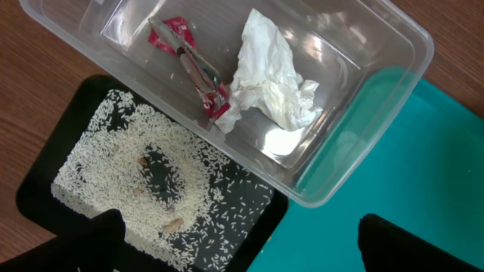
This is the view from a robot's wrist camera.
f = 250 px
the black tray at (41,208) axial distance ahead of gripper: 15.7 cm
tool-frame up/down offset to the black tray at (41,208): Down 13.7 cm
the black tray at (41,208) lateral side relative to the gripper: Left
